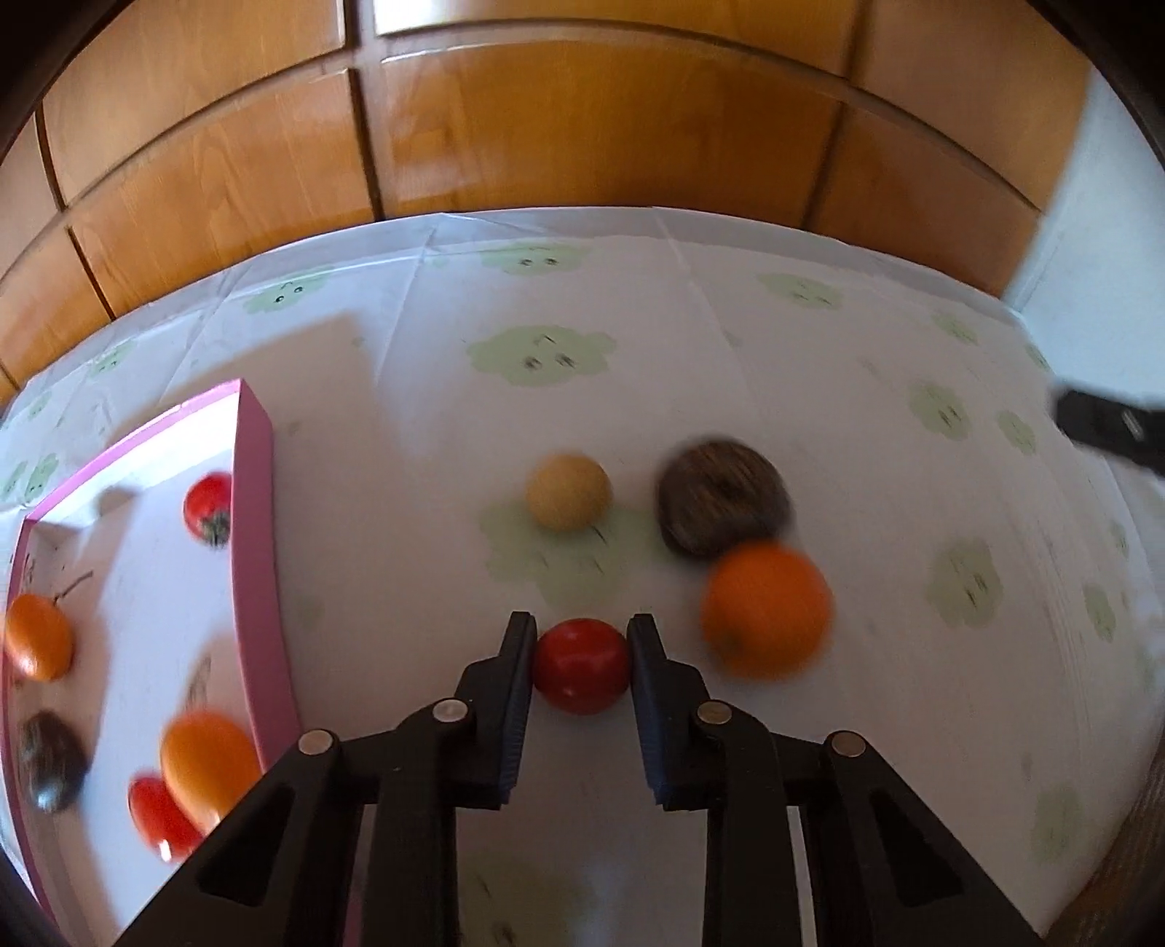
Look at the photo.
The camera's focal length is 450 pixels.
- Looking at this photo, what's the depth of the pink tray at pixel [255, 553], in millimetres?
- Approximately 117 millimetres.
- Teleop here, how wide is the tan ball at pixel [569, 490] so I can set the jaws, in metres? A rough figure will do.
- Approximately 0.03 metres.
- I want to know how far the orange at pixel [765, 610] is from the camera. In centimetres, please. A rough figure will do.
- Approximately 11 centimetres.
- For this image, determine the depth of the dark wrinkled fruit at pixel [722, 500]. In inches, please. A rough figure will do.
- Approximately 5 inches.
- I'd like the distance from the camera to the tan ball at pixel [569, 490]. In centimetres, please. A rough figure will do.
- Approximately 14 centimetres.
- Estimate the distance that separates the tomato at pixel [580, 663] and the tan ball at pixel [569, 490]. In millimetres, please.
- Approximately 56 millimetres.
